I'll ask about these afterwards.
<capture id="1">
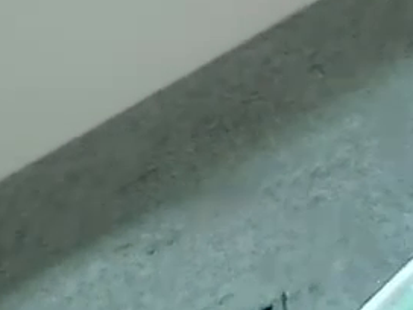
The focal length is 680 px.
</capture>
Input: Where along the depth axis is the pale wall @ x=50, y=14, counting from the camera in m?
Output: Approximately 0.483 m.
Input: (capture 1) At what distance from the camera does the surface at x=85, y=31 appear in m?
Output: Somewhere near 0.500 m.
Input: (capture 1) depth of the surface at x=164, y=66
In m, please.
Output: The camera is 0.545 m from the surface at x=164, y=66.
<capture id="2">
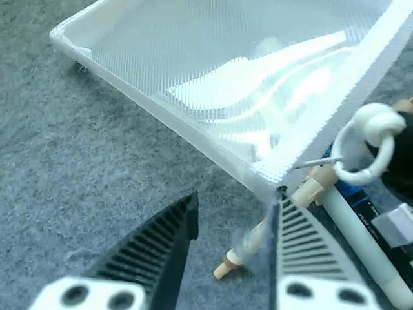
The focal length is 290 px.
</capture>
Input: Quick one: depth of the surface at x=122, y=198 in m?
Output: 0.206 m or so.
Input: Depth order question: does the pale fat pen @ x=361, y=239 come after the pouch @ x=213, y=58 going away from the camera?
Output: no
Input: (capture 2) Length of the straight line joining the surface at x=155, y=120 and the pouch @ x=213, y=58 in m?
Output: About 0.066 m.
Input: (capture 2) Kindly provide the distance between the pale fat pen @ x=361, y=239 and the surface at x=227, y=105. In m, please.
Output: 0.114 m or so.
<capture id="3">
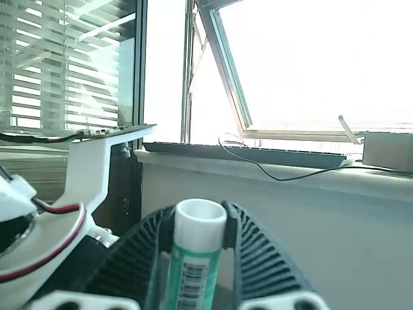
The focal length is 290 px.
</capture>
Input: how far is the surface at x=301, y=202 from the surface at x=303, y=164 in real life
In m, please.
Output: I'd say 0.074 m.
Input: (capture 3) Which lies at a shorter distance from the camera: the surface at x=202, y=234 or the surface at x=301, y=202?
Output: Looks like the surface at x=202, y=234.
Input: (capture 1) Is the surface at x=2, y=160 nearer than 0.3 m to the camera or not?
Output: no
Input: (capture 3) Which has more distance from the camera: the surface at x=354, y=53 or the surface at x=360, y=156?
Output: That's the surface at x=354, y=53.
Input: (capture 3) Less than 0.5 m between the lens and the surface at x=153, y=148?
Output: no
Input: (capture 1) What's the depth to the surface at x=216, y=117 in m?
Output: Approximately 0.527 m.
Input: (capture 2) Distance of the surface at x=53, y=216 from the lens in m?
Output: 0.216 m or so.
